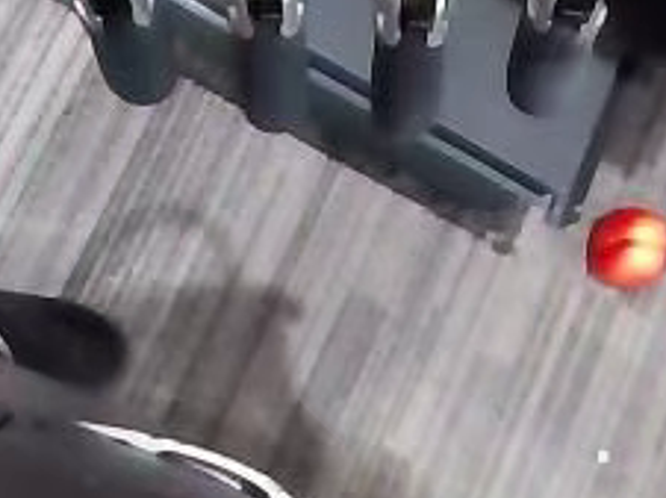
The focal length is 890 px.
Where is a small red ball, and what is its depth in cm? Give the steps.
Pixel: (629, 243)
Opposite edges: (630, 207), (630, 287)
Size in the image = 287 - 207 = 80 px
True size ≈ 5.9 cm
Depth = focal length × true size / size in the image = 890 × 5.9 / 80 = 65.6 cm
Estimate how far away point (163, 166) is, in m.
0.601
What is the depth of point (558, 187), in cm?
53.7
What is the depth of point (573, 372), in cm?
69.6
